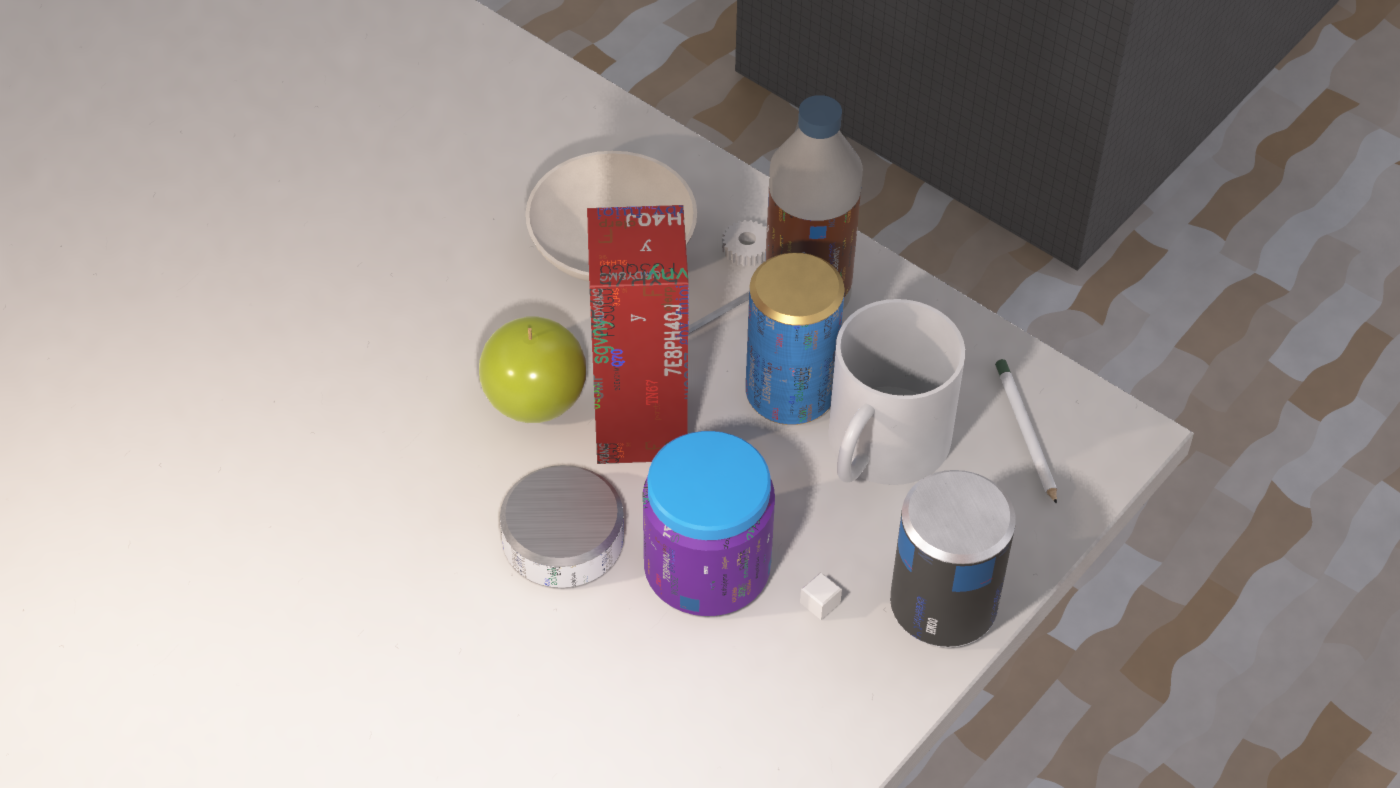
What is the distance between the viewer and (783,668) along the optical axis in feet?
5.070

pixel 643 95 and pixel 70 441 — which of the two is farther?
pixel 643 95

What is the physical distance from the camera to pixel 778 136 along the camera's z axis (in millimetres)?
2921

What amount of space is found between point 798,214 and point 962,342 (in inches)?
6.01

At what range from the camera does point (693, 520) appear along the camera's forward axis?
1.491 m

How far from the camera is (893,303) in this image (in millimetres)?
1615

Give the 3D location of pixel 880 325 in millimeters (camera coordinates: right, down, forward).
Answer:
(128, -49, 1632)

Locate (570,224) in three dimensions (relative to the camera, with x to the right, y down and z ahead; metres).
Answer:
(-0.101, -0.132, 1.785)

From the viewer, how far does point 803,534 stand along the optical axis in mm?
1613

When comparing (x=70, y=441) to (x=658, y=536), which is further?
(x=70, y=441)

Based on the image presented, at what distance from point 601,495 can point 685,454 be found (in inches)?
3.64

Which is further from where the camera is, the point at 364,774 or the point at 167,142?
the point at 167,142

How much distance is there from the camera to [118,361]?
170.3 centimetres

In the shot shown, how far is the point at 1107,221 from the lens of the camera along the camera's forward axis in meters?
2.773

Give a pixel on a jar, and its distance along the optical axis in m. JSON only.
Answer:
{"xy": [708, 523], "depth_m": 1.490}

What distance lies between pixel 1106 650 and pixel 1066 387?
32.50 inches

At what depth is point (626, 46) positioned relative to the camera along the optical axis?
302.0 cm

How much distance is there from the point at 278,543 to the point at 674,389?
29.7cm
